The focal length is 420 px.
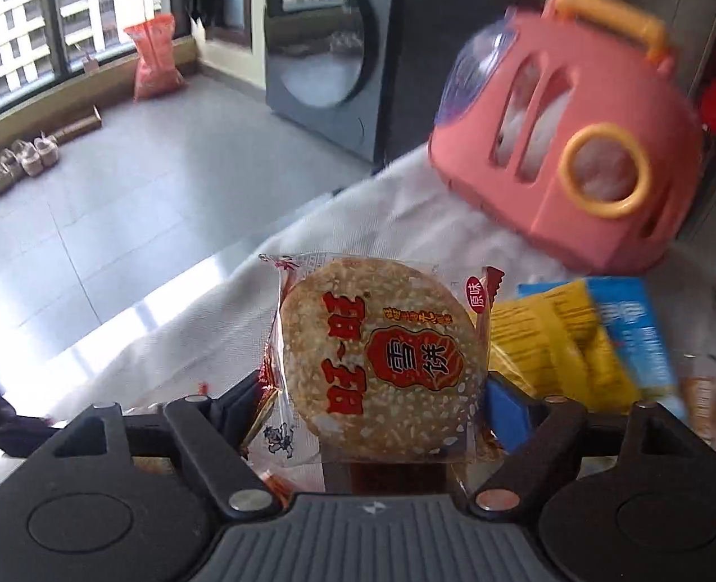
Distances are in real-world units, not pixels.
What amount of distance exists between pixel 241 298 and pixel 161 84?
1.879 m

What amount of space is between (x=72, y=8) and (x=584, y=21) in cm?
213.0

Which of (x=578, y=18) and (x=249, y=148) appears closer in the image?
(x=578, y=18)

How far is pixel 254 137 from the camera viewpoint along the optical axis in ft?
4.575

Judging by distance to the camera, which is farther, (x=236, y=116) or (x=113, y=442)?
(x=236, y=116)

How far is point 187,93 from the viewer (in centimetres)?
164.1

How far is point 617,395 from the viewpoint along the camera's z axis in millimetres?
174

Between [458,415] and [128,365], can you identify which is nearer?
[458,415]

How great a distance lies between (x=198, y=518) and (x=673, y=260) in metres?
0.396

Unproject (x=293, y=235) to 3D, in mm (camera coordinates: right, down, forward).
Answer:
(-45, -38, 290)

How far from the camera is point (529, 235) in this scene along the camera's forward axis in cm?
27.8

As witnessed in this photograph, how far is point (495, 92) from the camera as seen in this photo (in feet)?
0.794

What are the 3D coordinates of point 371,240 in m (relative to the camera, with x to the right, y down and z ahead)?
(0.009, -0.035, 0.286)

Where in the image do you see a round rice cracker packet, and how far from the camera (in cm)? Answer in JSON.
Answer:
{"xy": [378, 359], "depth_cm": 10.7}

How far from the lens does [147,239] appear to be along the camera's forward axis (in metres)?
1.045

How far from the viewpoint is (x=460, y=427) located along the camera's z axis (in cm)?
10.5

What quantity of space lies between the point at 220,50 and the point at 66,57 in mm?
756

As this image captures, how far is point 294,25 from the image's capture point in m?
1.193
